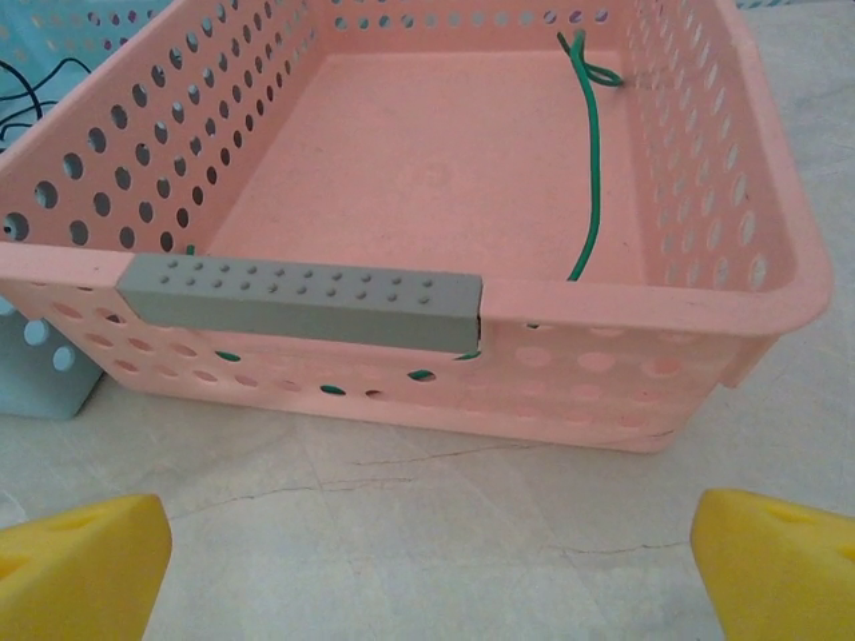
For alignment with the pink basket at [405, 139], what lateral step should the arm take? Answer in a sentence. That's 1.1 cm to the left.
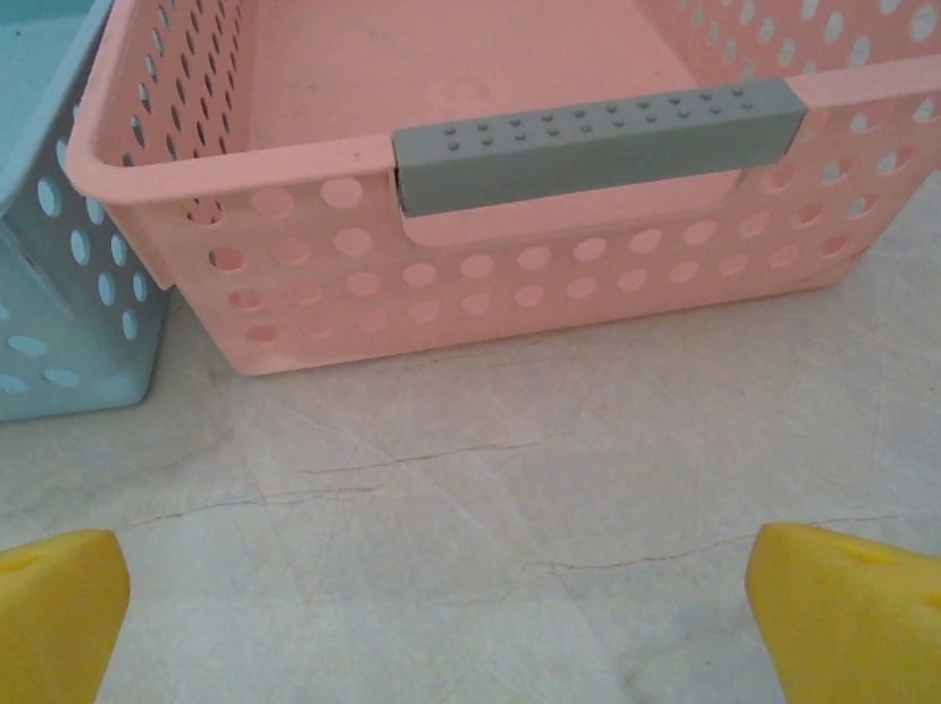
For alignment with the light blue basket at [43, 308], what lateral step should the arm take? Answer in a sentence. That's 9.0 cm to the left.
